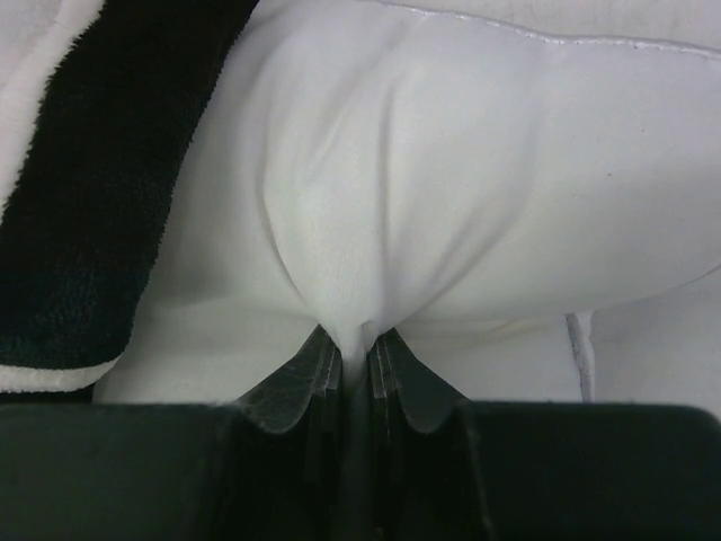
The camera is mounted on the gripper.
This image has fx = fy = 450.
the spot at pixel (540, 283) camera depth	0.178 metres.
white pillow pixel	(451, 169)
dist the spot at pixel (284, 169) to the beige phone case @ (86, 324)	Beige phone case not found.
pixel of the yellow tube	No yellow tube in view.
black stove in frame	NO.
